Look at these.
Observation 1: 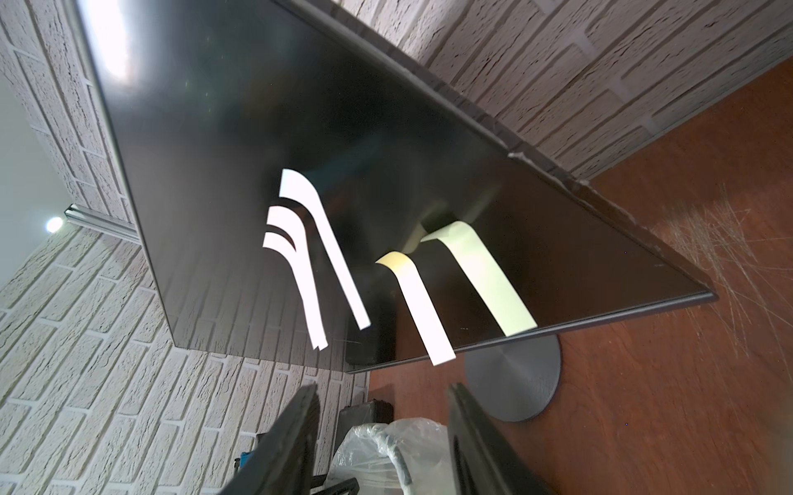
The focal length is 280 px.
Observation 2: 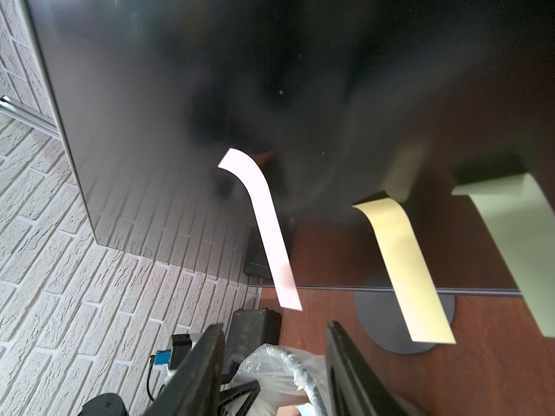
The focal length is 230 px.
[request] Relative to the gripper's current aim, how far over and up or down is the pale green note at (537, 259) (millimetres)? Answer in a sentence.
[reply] To point right at the pale green note at (537, 259), I need to shift 101 millimetres to the right and 30 millimetres up.
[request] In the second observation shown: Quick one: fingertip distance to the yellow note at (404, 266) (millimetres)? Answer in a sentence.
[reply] From the end effector fingertips to the yellow note at (404, 266) it is 73 millimetres.
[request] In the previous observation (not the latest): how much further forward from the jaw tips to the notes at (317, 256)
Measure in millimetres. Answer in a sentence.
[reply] The remaining forward travel before the fingers are even with the notes at (317, 256) is 101 millimetres.
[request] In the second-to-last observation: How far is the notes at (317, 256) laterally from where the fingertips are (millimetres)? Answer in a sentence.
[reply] Laterally, the notes at (317, 256) lie away from the gripper tips by 46 millimetres to the left.
